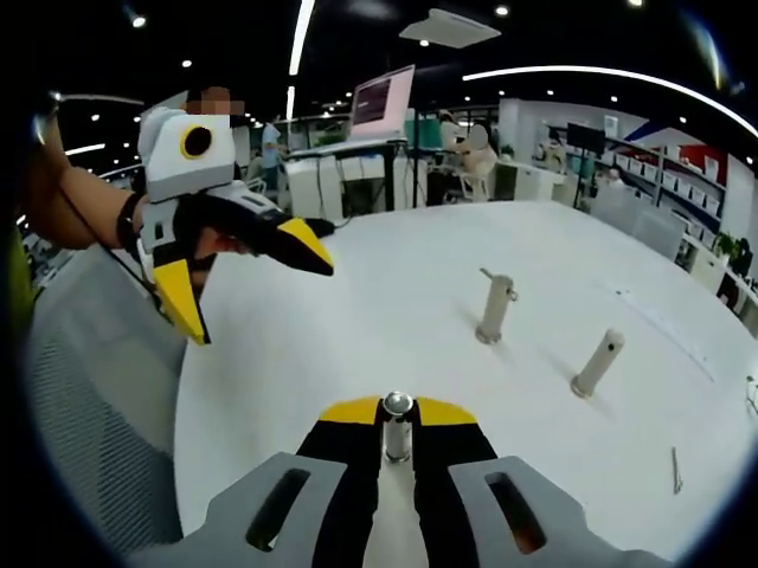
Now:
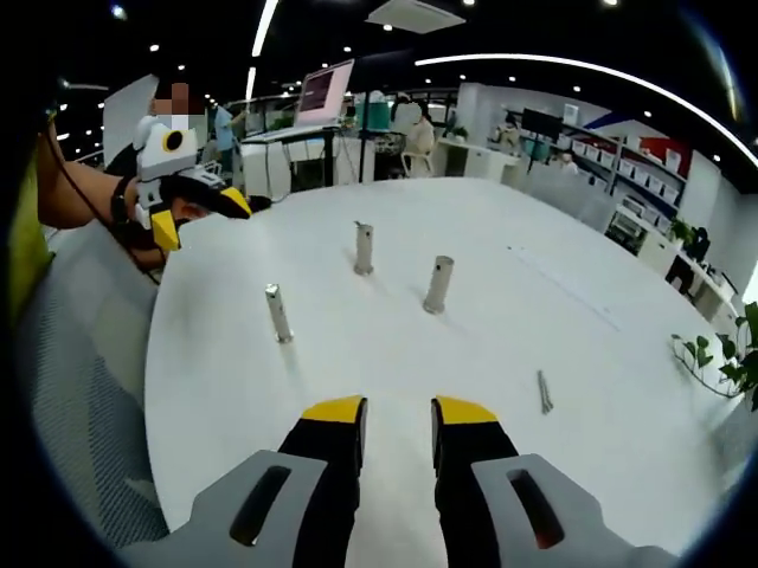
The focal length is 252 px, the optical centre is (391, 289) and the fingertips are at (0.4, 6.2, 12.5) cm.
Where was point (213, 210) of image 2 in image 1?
[263, 252]
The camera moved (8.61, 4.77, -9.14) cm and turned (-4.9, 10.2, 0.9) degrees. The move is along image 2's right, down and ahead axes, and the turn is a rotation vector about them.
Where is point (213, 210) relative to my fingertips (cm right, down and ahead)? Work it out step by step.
Same point in image 1: (263, 252)
Lens distortion: too large to triangulate
Depth by eye ≈ 21.1 cm
Right of the camera ≈ -19.1 cm
Down from the camera ≈ -8.5 cm
From the fingertips = (right, down, depth) - fingertips = (-19.1, -8.5, 21.1) - (0.4, 6.2, 12.5) = (-19.5, -14.7, 8.6) cm
Is that point where the fingertips would close? no
